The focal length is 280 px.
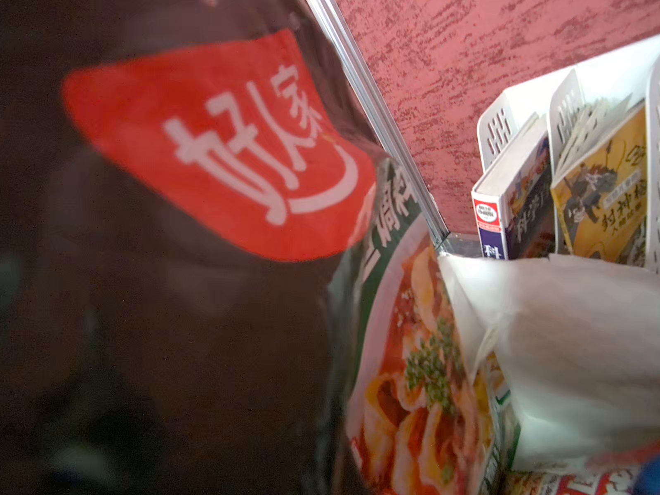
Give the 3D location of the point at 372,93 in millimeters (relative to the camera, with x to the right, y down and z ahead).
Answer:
(88, -306, 594)

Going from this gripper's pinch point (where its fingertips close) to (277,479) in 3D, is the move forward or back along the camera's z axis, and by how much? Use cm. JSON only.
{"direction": "back", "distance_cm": 3.7}

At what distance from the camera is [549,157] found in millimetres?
368

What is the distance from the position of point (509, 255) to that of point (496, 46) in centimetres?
27.9

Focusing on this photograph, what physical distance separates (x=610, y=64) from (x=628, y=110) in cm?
6.8

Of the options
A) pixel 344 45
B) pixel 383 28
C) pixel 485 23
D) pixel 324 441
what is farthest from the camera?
pixel 344 45

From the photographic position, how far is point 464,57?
1.456 feet

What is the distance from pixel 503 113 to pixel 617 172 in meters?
0.166

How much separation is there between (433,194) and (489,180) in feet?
1.206

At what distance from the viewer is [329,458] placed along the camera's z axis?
2.53 inches

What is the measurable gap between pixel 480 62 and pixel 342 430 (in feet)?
1.696

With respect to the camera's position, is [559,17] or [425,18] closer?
[559,17]

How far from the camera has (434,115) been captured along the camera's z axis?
0.548m

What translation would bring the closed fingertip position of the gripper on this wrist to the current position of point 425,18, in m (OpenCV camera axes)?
(0.154, -0.382, 0.343)

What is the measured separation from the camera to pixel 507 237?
340mm

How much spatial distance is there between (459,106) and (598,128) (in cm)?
22.4

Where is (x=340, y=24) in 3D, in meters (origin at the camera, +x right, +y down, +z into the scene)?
(0.019, -0.405, 0.537)

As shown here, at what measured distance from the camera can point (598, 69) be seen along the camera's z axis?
0.348 m

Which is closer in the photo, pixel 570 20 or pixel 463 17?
pixel 570 20

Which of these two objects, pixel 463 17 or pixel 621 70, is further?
pixel 463 17

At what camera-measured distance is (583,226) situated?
324mm

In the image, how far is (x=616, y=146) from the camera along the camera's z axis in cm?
30.9

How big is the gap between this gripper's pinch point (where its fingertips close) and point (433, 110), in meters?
0.570

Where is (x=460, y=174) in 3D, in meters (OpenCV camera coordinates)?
(0.269, -0.143, 0.602)

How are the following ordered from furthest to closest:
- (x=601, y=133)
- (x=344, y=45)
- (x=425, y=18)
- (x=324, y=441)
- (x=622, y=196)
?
(x=344, y=45) → (x=425, y=18) → (x=622, y=196) → (x=601, y=133) → (x=324, y=441)

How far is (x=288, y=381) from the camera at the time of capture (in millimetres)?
53
